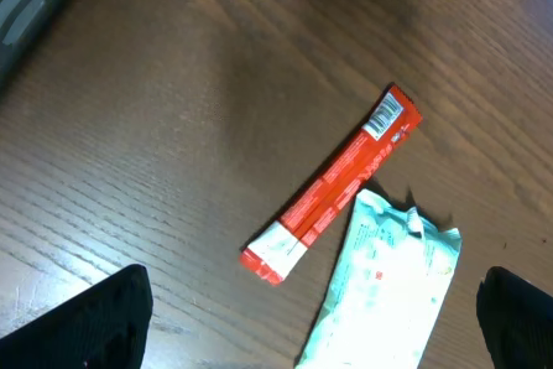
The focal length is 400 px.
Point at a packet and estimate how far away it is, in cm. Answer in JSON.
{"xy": [398, 256], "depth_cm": 25.6}
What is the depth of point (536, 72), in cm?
32.0
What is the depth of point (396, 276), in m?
0.257
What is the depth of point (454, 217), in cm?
30.2
